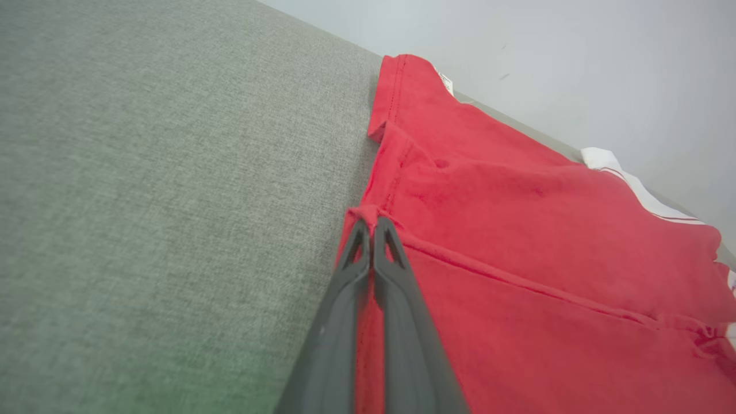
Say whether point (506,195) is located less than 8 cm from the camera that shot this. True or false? False
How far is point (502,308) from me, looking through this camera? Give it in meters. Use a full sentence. From the lens, point (502,308) is about 0.145 m away.
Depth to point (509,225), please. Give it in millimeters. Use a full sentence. Looking through the camera, point (509,225) is about 185 mm away.
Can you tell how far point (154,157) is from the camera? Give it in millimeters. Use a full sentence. Point (154,157) is at a depth of 119 mm.
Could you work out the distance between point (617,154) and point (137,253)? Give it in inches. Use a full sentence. The distance from point (617,154) to point (137,253) is 30.4 in.
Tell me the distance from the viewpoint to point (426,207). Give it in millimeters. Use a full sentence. Point (426,207) appears at a camera distance of 163 mm.
